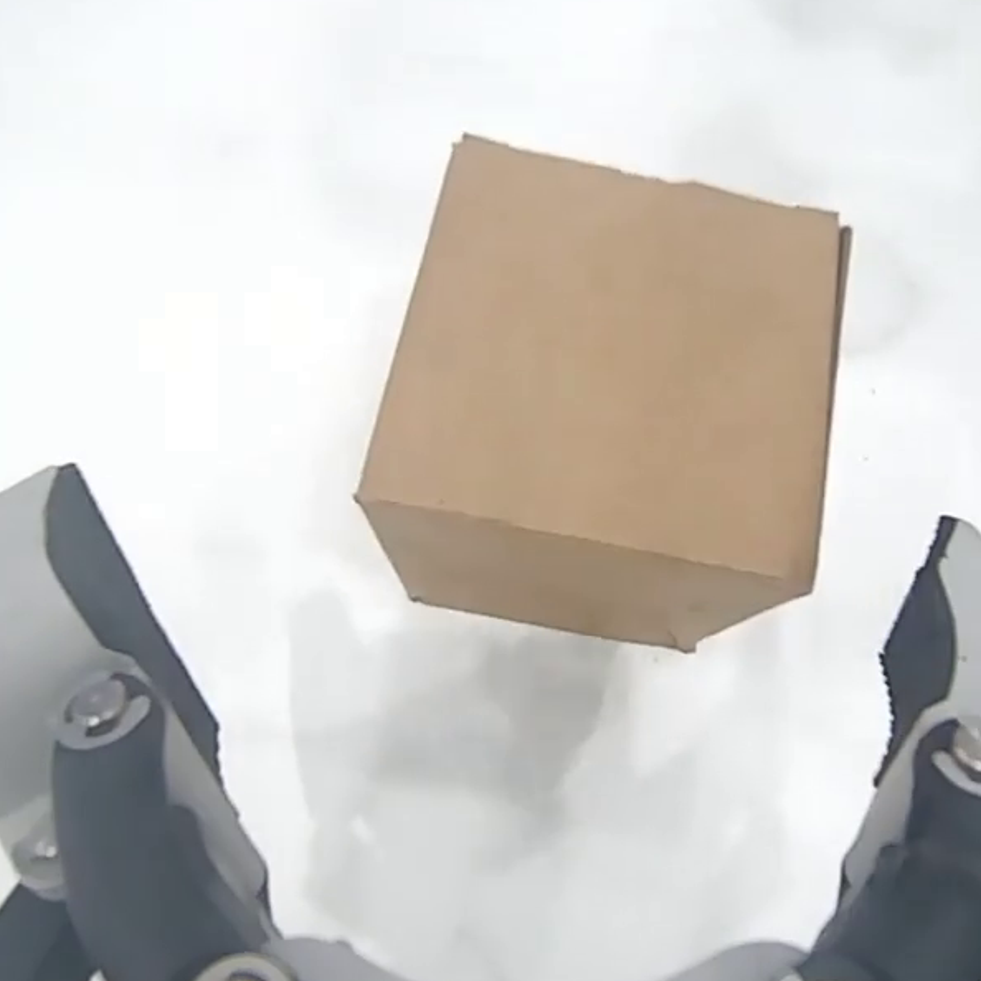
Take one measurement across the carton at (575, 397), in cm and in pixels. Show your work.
True size: about 7.9 cm
Endpoints: (394, 359), (827, 450)
Size in the image = sqrt((827 - 394)^2 + (450 - 359)^2) = 442 px
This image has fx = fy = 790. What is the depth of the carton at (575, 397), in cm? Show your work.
Distance = focal length * true size / size in the image = 790 * 7.9 / 442 = 14.1 cm
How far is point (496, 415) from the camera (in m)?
0.140
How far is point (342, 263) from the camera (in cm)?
24.1
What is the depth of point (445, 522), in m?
0.141
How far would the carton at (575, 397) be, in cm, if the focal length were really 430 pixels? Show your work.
Distance = focal length * true size / size in the image = 430 * 7.9 / 442 = 7.7 cm
